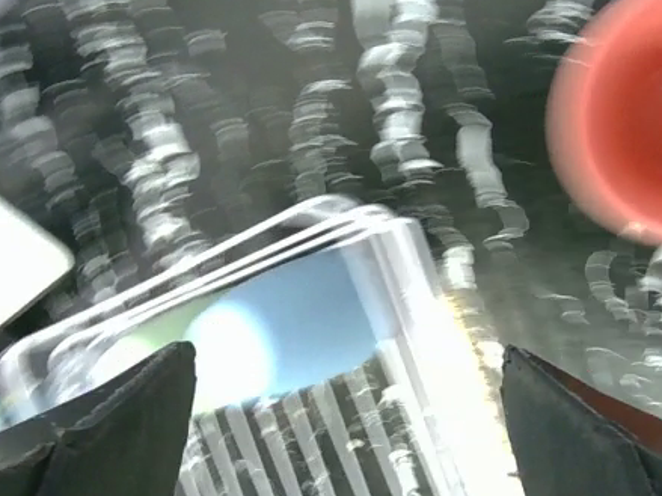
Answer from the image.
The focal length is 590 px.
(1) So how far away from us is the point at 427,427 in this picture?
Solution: 39.7 cm
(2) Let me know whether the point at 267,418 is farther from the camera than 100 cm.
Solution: No
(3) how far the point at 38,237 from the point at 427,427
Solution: 34.8 cm
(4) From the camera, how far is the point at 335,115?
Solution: 40.1 cm
